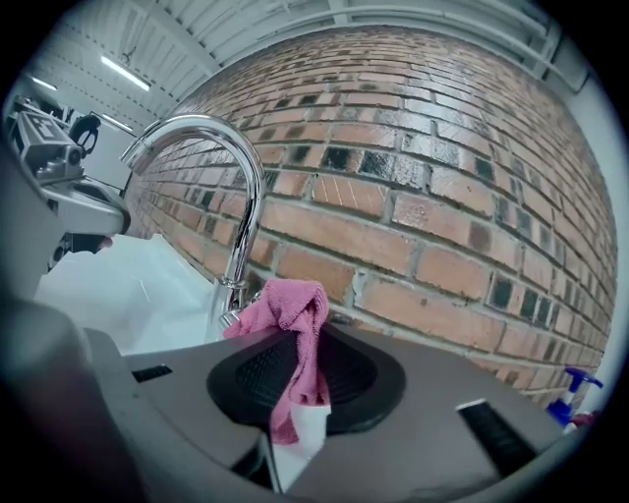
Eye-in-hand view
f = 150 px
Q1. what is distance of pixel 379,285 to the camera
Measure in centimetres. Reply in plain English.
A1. Along the camera's viewing axis, pixel 379,285 is 17.9 cm out.

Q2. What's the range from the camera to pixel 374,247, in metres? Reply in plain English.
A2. The camera sees pixel 374,247 at a depth of 0.188 m.

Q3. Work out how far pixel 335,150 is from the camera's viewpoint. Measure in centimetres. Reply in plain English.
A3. The range from the camera to pixel 335,150 is 22.5 cm.

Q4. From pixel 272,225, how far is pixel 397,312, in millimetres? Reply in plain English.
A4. The vector from pixel 272,225 to pixel 397,312 has a length of 227 mm.

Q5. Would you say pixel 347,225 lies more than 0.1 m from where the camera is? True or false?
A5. true

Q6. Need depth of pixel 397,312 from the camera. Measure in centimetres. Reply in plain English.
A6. The distance from the camera to pixel 397,312 is 16.7 cm.

